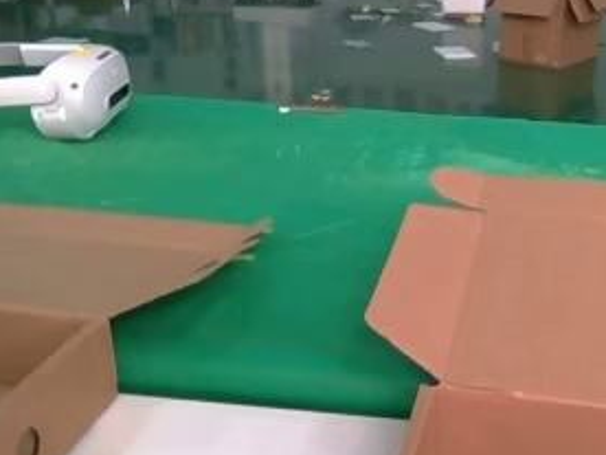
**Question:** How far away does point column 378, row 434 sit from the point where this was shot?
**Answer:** ~46.5 cm

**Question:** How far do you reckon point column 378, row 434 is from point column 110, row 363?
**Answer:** ~15.8 cm

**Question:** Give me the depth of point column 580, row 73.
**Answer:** ~390.2 cm

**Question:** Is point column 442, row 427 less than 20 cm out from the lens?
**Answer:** no

